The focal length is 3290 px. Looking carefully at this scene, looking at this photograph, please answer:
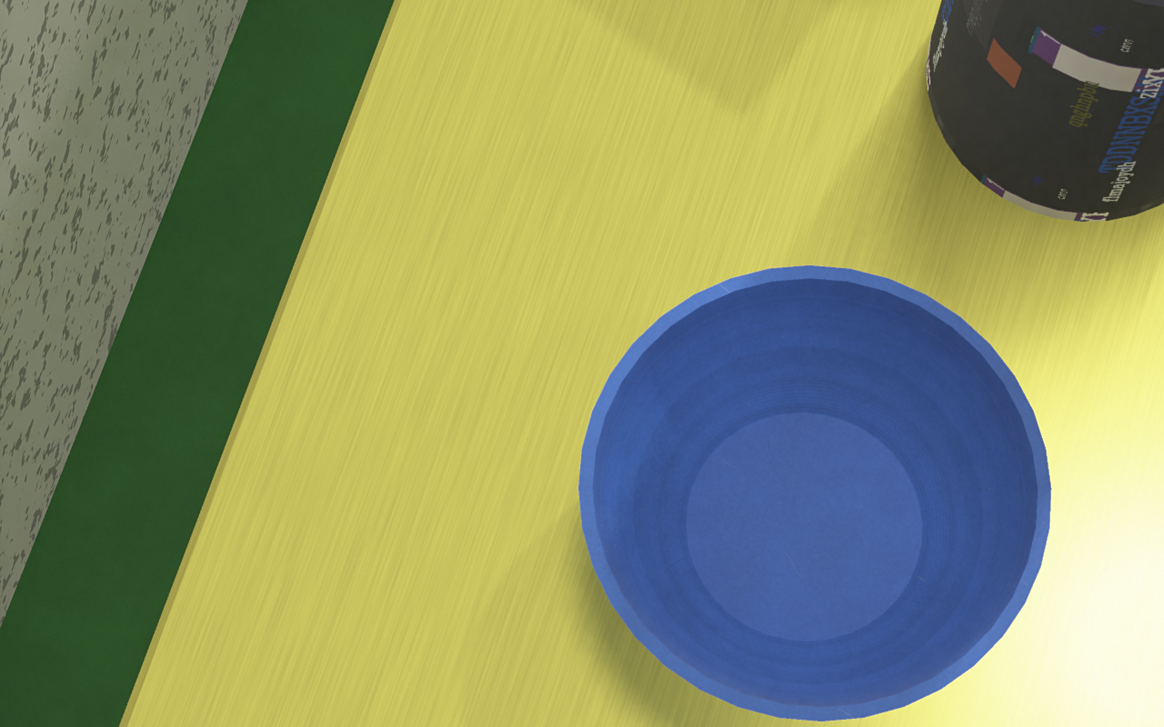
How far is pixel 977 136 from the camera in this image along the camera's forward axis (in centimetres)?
72.9

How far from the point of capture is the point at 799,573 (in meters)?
0.720

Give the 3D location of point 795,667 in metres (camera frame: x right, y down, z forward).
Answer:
(0.046, 0.065, 0.707)

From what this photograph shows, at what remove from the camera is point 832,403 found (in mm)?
730

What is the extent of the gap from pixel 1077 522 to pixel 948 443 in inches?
1.38

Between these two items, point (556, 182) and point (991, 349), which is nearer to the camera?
point (991, 349)

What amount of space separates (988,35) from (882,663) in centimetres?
13.6

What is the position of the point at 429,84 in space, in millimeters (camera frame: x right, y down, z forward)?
(-35, -64, 759)

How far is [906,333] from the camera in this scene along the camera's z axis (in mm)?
716

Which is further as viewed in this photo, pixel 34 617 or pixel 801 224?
pixel 34 617

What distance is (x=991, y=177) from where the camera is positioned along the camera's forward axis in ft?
2.429

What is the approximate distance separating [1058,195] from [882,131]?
47mm

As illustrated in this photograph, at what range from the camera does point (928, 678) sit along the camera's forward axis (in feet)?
2.246

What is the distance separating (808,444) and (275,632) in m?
0.124

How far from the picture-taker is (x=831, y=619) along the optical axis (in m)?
0.717

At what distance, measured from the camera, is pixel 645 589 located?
2.310 feet

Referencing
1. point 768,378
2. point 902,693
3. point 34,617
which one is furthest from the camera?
point 34,617
